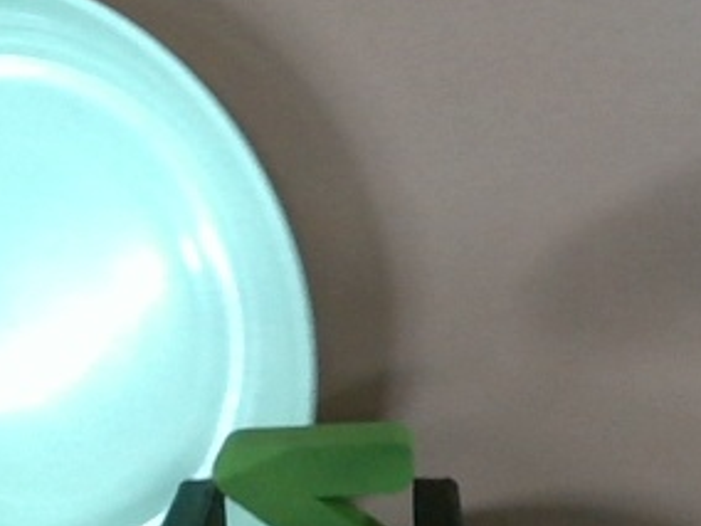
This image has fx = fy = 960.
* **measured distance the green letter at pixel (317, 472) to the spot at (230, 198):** 0.105 m
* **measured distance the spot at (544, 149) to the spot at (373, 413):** 0.084 m
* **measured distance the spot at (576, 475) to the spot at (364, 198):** 0.089 m
